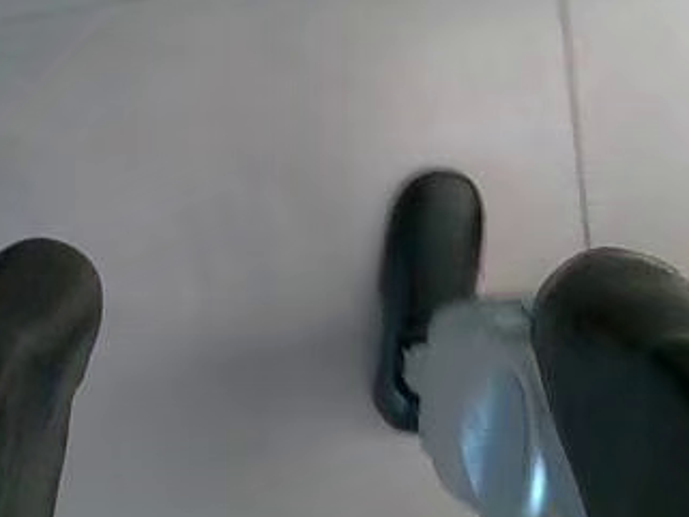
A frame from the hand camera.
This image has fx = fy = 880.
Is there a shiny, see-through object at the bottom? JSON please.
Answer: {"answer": "yes"}
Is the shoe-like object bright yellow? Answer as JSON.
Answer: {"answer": "no", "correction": "it is black or very dark"}
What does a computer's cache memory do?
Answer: It keeps frequently used data close to the processor so it can be reached faster.
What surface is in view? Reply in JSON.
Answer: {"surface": "pale tiled floor"}
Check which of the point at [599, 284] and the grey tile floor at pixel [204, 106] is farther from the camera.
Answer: The grey tile floor at pixel [204, 106], by depth.
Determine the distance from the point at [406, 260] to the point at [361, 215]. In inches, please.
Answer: That's roughly 1.9 inches.
